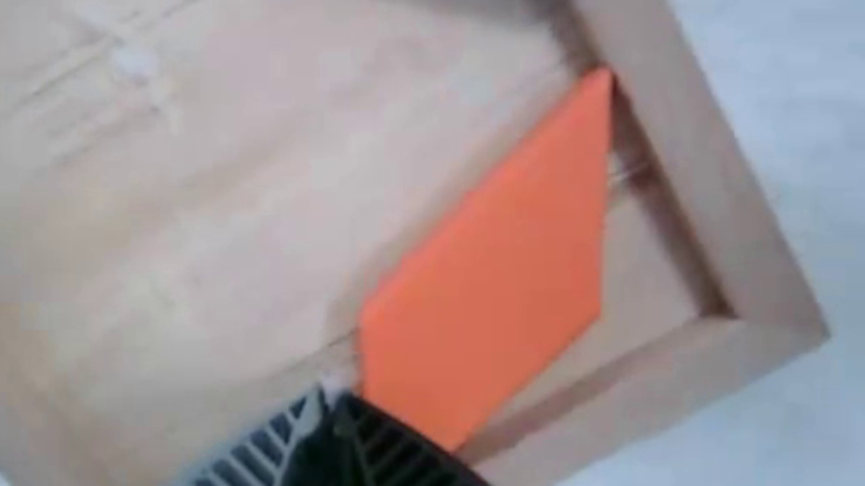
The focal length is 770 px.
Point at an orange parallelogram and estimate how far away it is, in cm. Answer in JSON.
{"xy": [489, 285], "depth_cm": 11.4}
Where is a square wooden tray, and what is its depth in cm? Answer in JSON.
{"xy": [713, 188], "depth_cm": 11.1}
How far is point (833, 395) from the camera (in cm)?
12.1
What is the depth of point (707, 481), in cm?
12.7
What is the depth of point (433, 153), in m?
0.111
